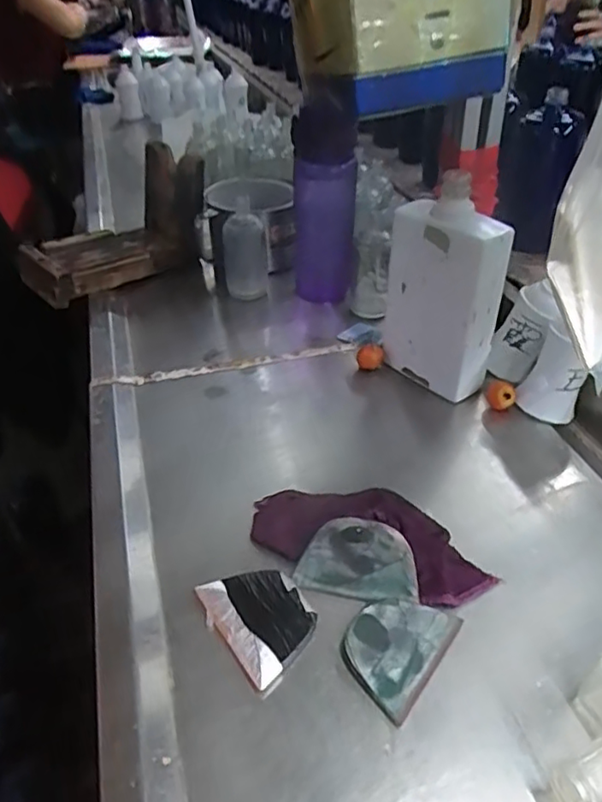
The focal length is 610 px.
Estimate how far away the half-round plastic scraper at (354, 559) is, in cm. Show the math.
Opposite edges: (293, 572), (419, 597)
Physical size: about 9.2 cm
Size in the image = sqrt((419 - 293)^2 + (597 - 572)^2) = 128 px
Depth = focal length * physical size / size in the image = 610 * 9.2 / 128 = 43.8 cm
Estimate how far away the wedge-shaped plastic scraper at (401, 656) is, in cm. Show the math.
Opposite edges: (450, 610), (385, 715)
Physical size: about 8.1 cm
Size in the image = sqrt((450 - 385)^2 + (715 - 610)^2) = 123 px
Depth = focal length * physical size / size in the image = 610 * 8.1 / 123 = 40.2 cm
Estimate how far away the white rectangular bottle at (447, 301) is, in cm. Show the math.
Opposite edges: (464, 172), (421, 385)
Physical size: about 21.2 cm
Size in the image = sqrt((464 - 421)^2 + (385 - 172)^2) = 217 px
Depth = focal length * physical size / size in the image = 610 * 21.2 / 217 = 59.6 cm
